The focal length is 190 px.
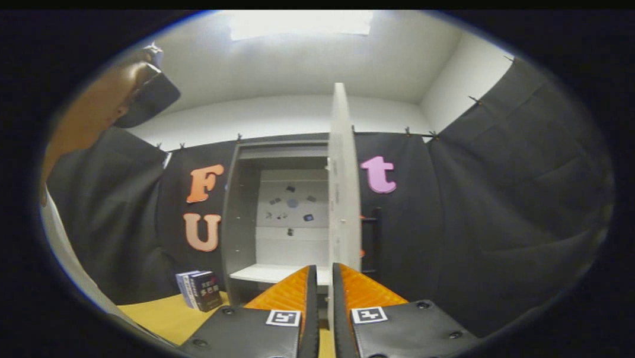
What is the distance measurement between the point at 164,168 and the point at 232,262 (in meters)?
1.04

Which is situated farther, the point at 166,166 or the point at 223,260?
the point at 166,166

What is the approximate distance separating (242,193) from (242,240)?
23.0 cm

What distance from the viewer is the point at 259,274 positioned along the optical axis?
638mm

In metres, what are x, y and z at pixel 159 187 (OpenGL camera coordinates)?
(-1.113, -0.030, -1.040)

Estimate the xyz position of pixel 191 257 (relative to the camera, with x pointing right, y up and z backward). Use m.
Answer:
(-0.762, -0.514, -0.893)

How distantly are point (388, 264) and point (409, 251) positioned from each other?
0.476ft

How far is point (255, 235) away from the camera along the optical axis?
33.97 inches

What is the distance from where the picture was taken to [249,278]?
1.897 feet

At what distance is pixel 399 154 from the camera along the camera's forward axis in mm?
1138

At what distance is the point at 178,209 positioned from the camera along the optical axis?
99.6 cm

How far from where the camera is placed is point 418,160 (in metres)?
1.10

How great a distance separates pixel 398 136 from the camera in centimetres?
119.4

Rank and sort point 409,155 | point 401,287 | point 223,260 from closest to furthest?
point 223,260 < point 401,287 < point 409,155

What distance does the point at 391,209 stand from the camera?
100.0 centimetres

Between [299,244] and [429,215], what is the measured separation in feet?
2.40

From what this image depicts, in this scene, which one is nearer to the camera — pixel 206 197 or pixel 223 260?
pixel 223 260

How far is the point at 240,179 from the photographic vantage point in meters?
0.77

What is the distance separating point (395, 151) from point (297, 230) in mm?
798

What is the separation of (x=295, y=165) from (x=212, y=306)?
0.88 metres

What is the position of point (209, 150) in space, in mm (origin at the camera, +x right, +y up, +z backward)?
(-717, 236, -1148)

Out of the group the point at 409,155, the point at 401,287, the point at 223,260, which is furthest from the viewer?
the point at 409,155
